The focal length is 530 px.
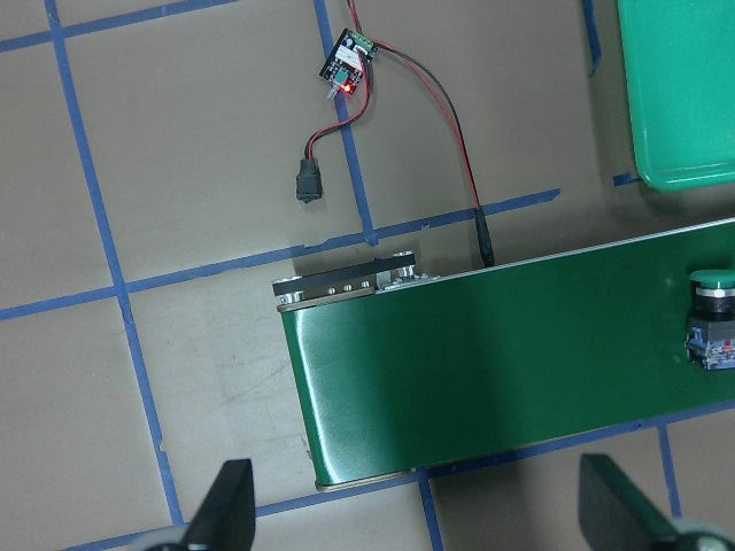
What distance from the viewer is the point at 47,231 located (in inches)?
19.42

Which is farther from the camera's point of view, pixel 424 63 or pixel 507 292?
pixel 424 63

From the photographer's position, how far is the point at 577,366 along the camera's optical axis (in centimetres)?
43.9

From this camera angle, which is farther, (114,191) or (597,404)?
(114,191)

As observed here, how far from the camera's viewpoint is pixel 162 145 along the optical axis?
19.34 inches

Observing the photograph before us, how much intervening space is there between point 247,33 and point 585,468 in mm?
473

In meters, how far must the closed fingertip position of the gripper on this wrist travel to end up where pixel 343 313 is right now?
0.273

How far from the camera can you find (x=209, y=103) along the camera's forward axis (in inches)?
19.29

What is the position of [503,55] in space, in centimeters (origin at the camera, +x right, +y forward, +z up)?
(12.4, 49.5, 20.6)

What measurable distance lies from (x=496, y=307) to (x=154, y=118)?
35.1 centimetres

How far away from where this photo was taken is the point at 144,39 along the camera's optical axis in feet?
1.589

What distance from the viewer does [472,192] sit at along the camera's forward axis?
19.71 inches

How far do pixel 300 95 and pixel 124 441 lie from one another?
36.7 cm

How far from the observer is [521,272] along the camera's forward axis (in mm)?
433

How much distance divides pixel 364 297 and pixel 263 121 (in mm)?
197

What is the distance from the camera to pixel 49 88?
19.10 inches

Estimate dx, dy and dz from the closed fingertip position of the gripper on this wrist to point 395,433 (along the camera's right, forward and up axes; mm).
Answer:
(8, 275, -70)

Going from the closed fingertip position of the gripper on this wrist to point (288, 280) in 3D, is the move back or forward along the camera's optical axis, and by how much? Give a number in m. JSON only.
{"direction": "forward", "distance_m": 0.272}

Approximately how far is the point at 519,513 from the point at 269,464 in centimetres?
25.0

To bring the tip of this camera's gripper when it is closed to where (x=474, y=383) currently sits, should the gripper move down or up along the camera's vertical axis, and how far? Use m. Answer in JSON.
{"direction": "down", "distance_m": 0.030}

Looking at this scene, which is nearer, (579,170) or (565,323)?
(565,323)

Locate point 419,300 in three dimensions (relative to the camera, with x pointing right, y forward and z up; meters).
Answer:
(0.040, 0.431, -0.018)

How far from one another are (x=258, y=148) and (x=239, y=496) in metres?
0.408

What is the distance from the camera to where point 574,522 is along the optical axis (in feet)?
1.727

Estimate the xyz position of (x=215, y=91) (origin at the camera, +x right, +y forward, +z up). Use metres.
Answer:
(-0.143, 0.489, 0.171)
